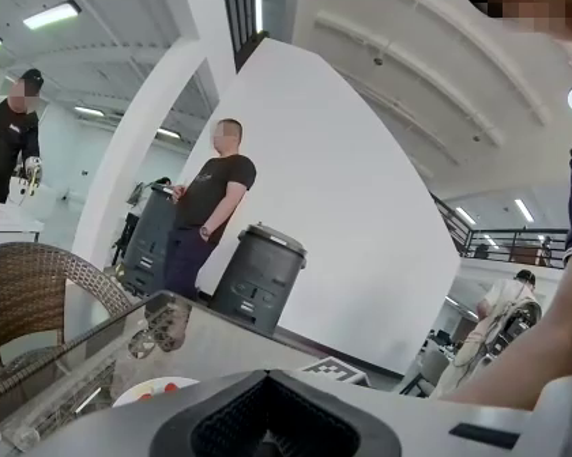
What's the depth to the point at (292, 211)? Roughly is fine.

I'd say 224 centimetres.

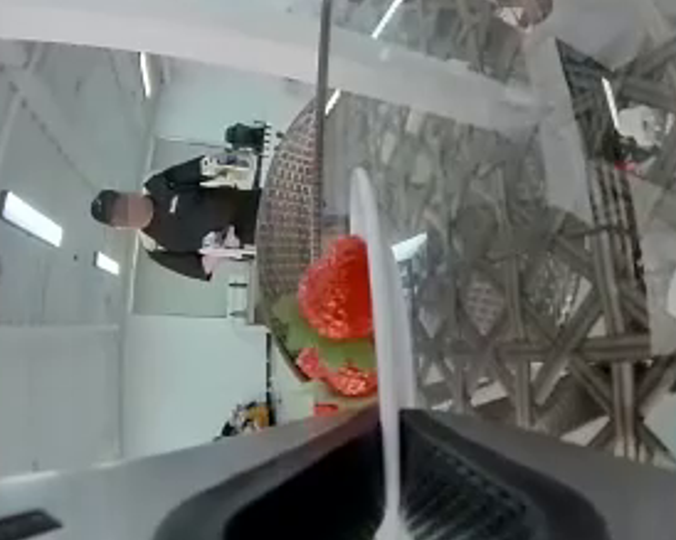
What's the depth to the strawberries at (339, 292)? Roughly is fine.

I'd say 14 centimetres.

